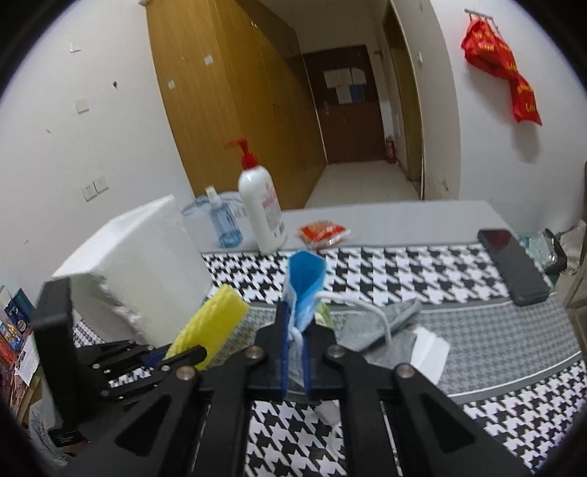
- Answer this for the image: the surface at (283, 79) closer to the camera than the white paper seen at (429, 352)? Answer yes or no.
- no
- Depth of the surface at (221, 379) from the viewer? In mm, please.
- about 63mm
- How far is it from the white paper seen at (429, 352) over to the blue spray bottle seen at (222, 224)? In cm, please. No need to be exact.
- about 40cm
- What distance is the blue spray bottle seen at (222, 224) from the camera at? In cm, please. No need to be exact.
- about 43cm
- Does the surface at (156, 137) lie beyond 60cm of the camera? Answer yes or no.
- yes
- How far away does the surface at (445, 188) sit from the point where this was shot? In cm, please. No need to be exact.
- about 123cm
